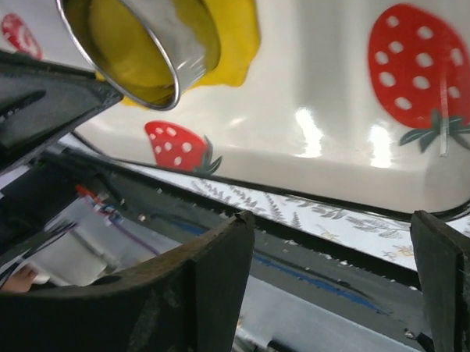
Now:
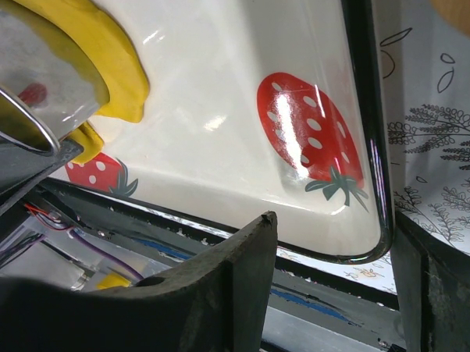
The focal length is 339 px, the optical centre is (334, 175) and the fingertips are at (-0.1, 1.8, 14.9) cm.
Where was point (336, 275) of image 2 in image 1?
[373, 256]
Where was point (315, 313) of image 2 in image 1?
[343, 302]
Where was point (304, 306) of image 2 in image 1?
[333, 294]
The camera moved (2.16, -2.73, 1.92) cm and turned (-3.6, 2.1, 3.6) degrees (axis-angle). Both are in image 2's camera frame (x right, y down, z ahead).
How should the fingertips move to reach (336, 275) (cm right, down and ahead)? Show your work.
In image 1: (373, 256)
Lens distortion: small
Without the rotation = (373, 256) rotated by (3.6, -2.1, -3.6) degrees = (364, 231)
Parallax in y = 231 - 275 = -44 px
Pixels from centre = 231 - 175 = 56 px
Depth = (focal length * move down - pixels from centre * move ahead) / parallax = (339 * (-2.73) - 56 * 1.92) / (-44) = (-925.47 - 107.52) / (-44) = -1032.99 / (-44) = 23.5 cm
Right of the camera = (x - centre x) * depth / focal length = (336 - 334) * 23.5 / 339 = 0.1 cm
Down from the camera = (y - centre y) * depth / focal length = (275 - 175) * 23.5 / 339 = 6.9 cm
Offset = (right, down, depth) - fingertips = (0.1, 6.9, 23.5) - (-0.1, 1.8, 14.9) = (0.2, 5.1, 8.6) cm
Between the fingers? no
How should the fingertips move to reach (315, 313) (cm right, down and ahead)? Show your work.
In image 1: (343, 302)
Lens distortion: small
Without the rotation = (343, 302) rotated by (3.6, -2.1, -3.6) degrees = (338, 278)
Parallax in y = 278 - 313 = -35 px
Pixels from centre = 278 - 175 = 103 px
Depth = (focal length * move down - pixels from centre * move ahead) / parallax = (339 * (-2.73) - 103 * 1.92) / (-35) = (-925.47 - 197.76) / (-35) = -1123.23 / (-35) = 32.1 cm
Right of the camera = (x - centre x) * depth / focal length = (315 - 334) * 32.1 / 339 = -1.8 cm
Down from the camera = (y - centre y) * depth / focal length = (313 - 175) * 32.1 / 339 = 13.1 cm
Offset = (right, down, depth) - fingertips = (-1.8, 13.1, 32.1) - (-0.1, 1.8, 14.9) = (-1.7, 11.3, 17.2) cm
Between the fingers? no
